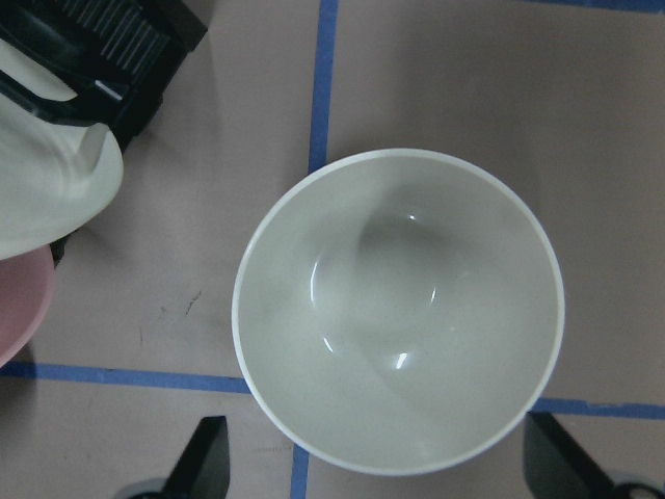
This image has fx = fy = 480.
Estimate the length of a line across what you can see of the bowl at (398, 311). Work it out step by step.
True size: about 14.8 cm
Opposite edges: (386, 474), (409, 150)
Size in pixels = sqrt((409 - 386)^2 + (474 - 150)^2) = 325 px
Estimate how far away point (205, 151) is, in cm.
26.4
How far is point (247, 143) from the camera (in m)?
0.263
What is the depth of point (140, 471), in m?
0.293
